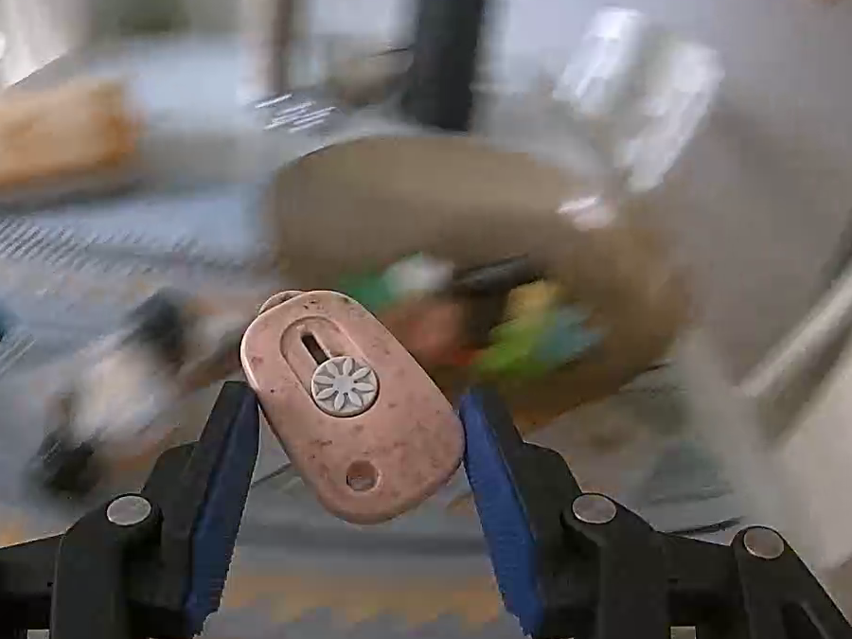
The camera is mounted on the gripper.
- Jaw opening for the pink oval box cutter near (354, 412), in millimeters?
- 34 mm or so.
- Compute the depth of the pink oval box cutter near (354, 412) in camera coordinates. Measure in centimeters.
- I'd say 11.9 cm.
